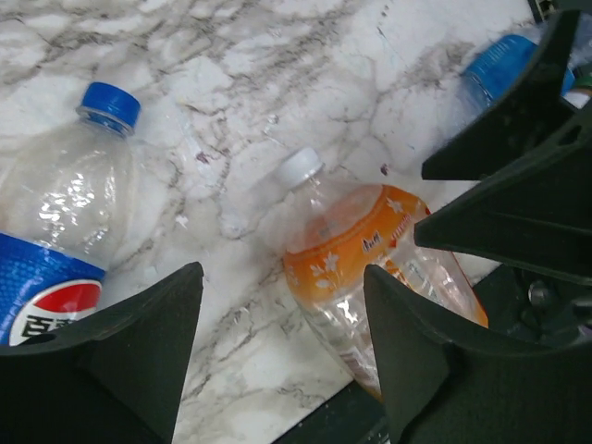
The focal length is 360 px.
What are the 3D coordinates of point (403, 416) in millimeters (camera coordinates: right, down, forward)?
(27, 49, 93)

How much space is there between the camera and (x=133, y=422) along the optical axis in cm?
8.8

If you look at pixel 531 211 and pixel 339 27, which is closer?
pixel 531 211

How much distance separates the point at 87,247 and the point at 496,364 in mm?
227

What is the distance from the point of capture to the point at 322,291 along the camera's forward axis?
0.219 m

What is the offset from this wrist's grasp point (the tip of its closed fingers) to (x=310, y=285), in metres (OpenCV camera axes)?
(0.014, 0.017, 0.071)

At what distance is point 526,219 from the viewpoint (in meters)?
0.163

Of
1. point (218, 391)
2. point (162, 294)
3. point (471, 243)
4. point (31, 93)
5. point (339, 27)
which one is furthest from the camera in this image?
point (339, 27)

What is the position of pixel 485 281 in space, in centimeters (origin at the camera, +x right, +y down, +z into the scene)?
(18.2, 5.4, 35.2)

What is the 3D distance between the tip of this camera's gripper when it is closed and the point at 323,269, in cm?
7.2

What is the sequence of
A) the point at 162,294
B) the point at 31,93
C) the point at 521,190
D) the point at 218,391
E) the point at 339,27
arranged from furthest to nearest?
1. the point at 339,27
2. the point at 218,391
3. the point at 31,93
4. the point at 521,190
5. the point at 162,294

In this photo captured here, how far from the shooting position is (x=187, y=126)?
25.1 cm

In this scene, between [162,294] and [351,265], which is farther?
[351,265]

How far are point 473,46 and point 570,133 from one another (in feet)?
0.866

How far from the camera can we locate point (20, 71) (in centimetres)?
21.5

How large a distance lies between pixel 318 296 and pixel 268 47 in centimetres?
19.0

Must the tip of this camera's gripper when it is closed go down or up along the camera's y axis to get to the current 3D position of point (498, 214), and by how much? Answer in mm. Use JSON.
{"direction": "up", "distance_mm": 25}

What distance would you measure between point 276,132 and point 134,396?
0.219 meters

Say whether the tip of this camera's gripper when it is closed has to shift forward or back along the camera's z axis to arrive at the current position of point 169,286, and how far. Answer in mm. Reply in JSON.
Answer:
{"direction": "back", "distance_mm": 34}

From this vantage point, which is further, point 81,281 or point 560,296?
point 560,296

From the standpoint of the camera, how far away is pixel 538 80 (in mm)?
211

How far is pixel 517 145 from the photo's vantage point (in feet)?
0.763

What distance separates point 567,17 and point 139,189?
270mm

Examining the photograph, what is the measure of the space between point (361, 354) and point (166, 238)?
14.8 centimetres

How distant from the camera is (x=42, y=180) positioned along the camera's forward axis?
0.714 ft

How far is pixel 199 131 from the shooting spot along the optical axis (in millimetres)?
254

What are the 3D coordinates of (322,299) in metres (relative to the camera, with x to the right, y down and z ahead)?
(0.014, 0.044, 0.219)
